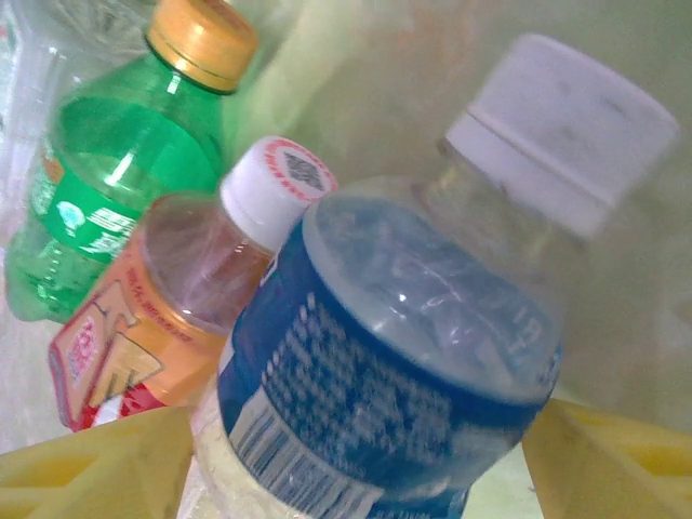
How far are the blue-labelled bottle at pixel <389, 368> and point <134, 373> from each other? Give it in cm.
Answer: About 9.0 cm.
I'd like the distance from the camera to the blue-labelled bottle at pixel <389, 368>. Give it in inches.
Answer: About 2.7 in.
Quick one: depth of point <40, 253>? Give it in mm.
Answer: About 161 mm.
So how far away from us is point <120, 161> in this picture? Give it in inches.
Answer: About 5.3 in.
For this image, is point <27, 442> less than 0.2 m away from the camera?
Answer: Nope.
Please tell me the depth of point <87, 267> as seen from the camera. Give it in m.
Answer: About 0.157 m.
